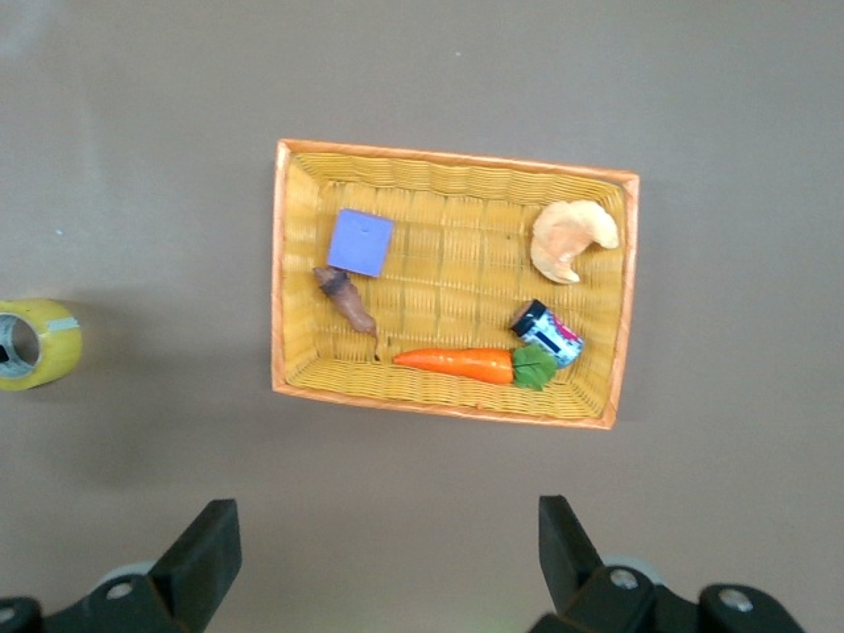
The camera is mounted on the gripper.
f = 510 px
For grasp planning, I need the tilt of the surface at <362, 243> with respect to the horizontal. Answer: 5°
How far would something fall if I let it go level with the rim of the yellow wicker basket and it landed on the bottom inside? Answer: 7 cm
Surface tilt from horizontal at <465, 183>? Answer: 67°
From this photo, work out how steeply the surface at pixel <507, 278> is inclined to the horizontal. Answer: 2°
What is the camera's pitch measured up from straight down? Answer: 7°
